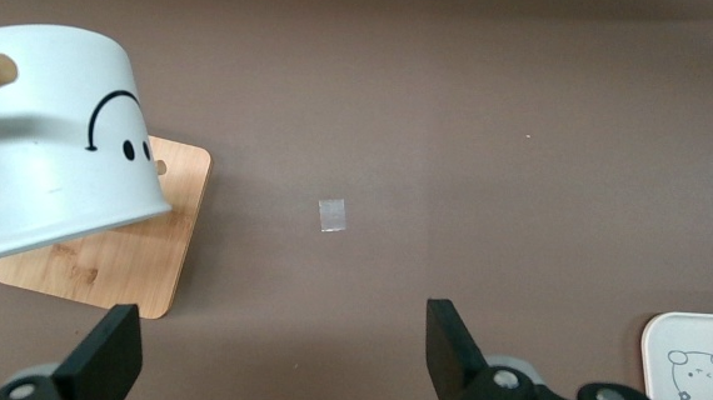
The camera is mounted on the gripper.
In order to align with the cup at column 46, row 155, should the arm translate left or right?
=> Left, I think.
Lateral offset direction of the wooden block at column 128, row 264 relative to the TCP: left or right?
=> Pretty sure it's left.
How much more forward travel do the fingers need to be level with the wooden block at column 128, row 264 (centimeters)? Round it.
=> Approximately 27 centimeters.
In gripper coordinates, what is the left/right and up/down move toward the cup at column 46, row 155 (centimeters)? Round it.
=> Go 9 centimeters to the left and 5 centimeters up.
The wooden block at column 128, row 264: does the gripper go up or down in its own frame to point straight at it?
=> Shift down.
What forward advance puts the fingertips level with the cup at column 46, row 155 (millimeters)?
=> Something like 25 millimeters.
